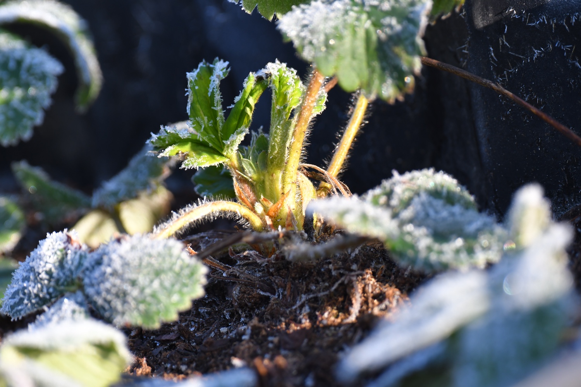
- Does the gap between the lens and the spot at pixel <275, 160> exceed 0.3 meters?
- no
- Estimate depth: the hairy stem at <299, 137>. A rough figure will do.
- approx. 0.19 meters
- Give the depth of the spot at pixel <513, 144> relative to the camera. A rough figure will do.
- approx. 0.21 meters
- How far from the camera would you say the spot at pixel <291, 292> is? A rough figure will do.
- approx. 0.18 meters
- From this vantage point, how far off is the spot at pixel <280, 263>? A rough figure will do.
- approx. 0.19 meters
